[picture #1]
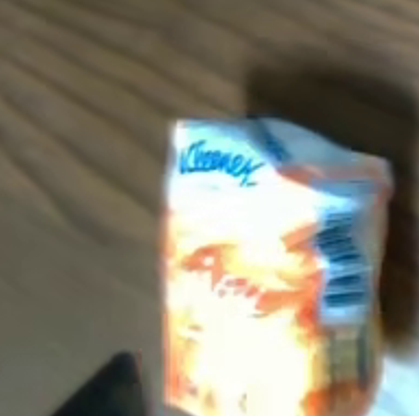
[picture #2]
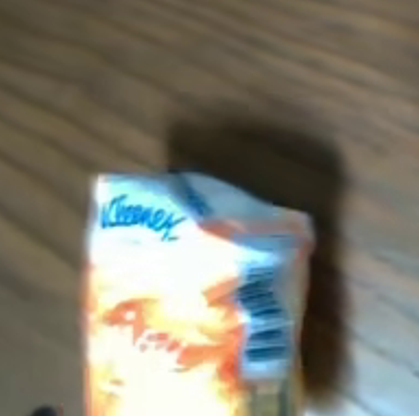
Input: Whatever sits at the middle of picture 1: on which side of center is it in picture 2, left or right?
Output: left
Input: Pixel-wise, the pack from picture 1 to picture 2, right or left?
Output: left
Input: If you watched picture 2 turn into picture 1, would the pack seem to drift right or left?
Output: right
